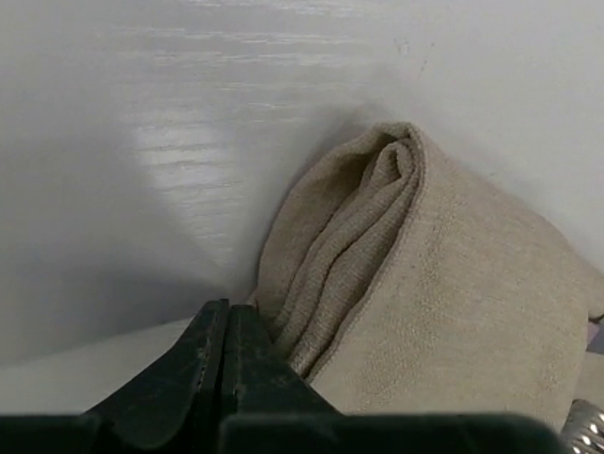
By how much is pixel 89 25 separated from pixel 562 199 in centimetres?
15.8

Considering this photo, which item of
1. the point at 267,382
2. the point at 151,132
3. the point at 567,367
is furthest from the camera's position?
the point at 567,367

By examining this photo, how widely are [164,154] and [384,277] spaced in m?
0.06

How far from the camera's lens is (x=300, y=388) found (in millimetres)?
87

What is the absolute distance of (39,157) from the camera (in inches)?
4.26

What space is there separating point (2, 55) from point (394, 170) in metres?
0.08

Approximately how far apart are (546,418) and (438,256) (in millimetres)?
93

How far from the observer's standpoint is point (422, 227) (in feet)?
0.42

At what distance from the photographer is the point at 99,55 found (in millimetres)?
105

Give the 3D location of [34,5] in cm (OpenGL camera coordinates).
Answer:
(-4.7, 3.9, -9.6)

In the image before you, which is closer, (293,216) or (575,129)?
(293,216)

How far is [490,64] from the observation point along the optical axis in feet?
0.50

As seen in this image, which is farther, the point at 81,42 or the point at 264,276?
the point at 264,276

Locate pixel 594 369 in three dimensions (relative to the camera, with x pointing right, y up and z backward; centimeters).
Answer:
(11.5, -5.6, -23.0)

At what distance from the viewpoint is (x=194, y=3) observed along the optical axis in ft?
0.36

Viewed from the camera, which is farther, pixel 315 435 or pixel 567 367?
pixel 567 367

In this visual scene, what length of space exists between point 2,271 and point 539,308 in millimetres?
141

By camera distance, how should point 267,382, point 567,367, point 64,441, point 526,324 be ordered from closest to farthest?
point 64,441 < point 267,382 < point 526,324 < point 567,367

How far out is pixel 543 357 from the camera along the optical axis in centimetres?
17.5

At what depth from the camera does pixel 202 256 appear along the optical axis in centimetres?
13.7

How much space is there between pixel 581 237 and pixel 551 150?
0.05 m

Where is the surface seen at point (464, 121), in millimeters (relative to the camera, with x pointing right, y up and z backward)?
(43, 28, -158)

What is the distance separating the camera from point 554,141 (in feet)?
0.59
